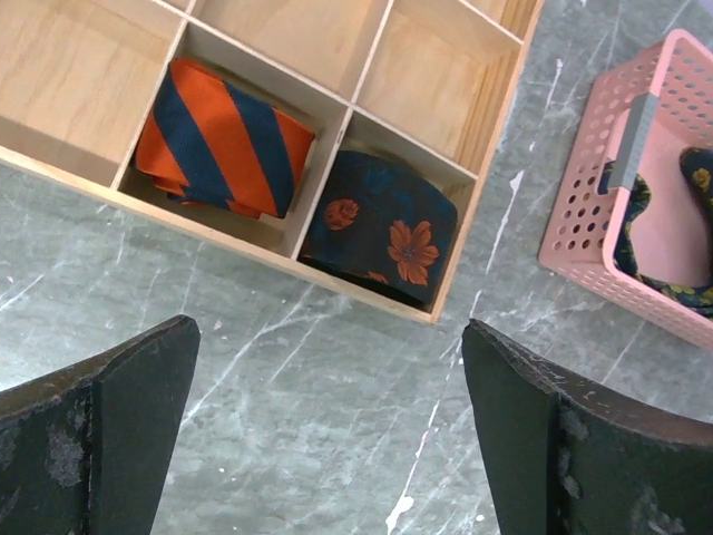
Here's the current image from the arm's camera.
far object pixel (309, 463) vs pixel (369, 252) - pixel (309, 463)
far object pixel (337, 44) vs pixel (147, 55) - pixel (337, 44)
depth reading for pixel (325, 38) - 14 inches
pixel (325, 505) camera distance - 14 inches
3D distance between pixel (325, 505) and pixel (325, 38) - 14 inches
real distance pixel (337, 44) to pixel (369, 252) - 7 inches
